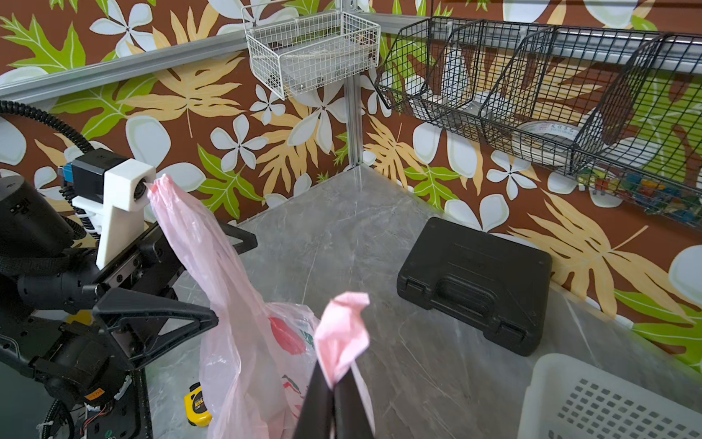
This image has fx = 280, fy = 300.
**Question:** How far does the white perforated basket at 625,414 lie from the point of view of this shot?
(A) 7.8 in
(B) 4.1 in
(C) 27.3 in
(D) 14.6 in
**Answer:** D

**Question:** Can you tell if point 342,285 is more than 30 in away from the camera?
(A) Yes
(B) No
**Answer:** B

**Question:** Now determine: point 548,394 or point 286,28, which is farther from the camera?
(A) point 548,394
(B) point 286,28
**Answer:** B

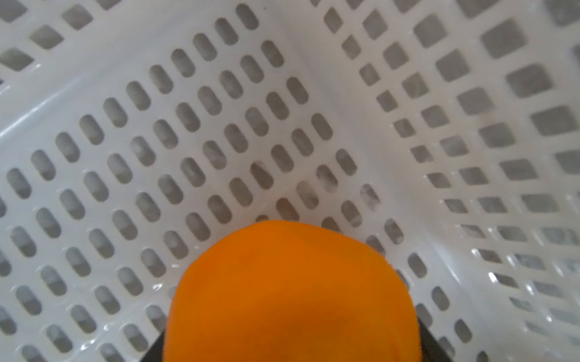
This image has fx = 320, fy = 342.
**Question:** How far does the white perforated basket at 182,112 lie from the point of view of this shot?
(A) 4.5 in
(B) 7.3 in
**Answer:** A

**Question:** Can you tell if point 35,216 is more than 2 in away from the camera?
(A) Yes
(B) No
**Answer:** A

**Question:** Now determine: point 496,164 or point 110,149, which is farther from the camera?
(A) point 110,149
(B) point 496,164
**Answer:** A

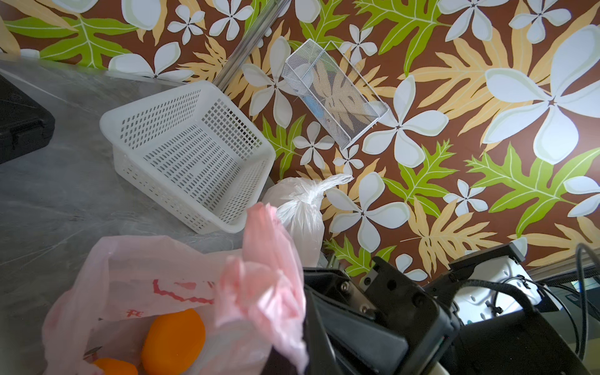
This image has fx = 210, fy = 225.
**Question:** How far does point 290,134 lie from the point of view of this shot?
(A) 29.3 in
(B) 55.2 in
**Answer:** A

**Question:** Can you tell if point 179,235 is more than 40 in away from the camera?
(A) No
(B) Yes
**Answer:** A

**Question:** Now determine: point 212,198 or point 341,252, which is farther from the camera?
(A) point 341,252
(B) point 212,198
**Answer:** A

